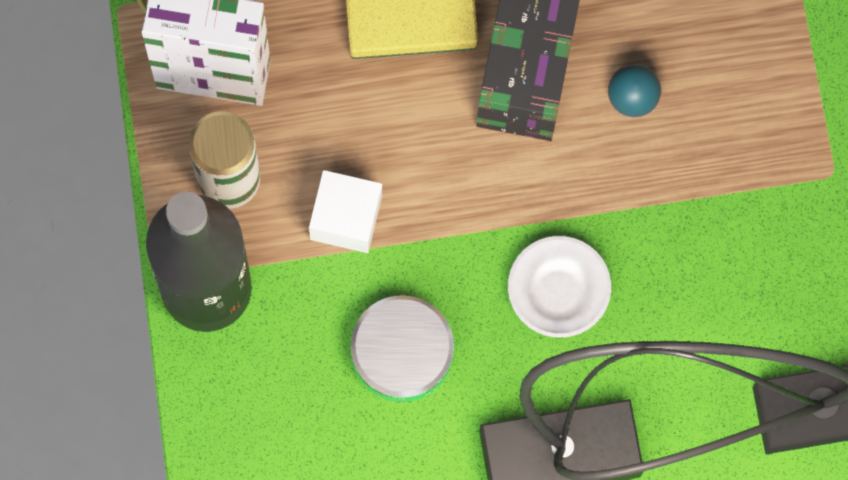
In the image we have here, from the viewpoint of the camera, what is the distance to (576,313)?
2.882 meters

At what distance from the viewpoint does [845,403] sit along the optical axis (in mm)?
2833

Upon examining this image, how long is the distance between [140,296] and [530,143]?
1.027 meters

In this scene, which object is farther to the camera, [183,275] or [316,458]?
[316,458]

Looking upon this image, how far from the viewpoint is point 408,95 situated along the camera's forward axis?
292.3cm

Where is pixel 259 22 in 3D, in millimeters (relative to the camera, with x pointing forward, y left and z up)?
(2746, 131, 173)

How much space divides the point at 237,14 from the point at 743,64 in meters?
0.460

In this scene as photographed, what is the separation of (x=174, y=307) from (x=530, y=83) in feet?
1.127

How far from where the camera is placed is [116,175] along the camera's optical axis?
12.718ft

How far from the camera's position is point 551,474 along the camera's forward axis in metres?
2.814

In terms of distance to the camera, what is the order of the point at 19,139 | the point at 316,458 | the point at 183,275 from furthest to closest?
the point at 19,139 → the point at 316,458 → the point at 183,275

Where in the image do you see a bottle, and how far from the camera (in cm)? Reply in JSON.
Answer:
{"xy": [199, 262], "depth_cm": 266.9}

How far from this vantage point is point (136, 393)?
3.826 meters

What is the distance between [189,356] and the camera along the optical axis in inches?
113.24

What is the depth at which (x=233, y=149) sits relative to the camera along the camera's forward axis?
9.103 feet

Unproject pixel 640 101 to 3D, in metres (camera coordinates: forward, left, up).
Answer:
(2.883, -0.181, 0.115)

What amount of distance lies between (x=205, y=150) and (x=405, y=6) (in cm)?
24.5

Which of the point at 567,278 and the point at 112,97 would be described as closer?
the point at 567,278

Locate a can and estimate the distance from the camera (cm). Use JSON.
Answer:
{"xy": [402, 348], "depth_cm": 284.4}
